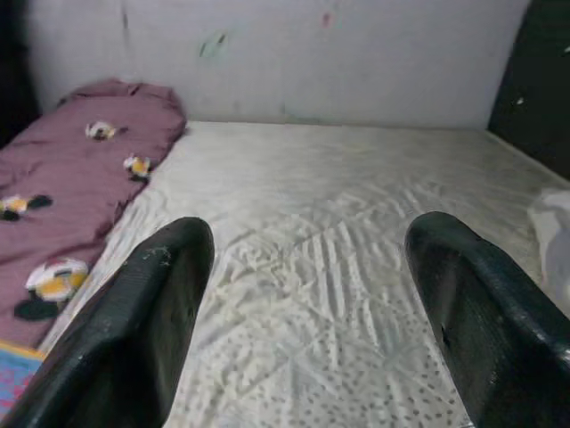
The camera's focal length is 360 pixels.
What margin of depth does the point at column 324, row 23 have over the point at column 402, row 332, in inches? approx. 27.9 inches
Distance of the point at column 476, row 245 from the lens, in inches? approx. 2.9 inches
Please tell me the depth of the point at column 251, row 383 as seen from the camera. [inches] approx. 18.9 inches
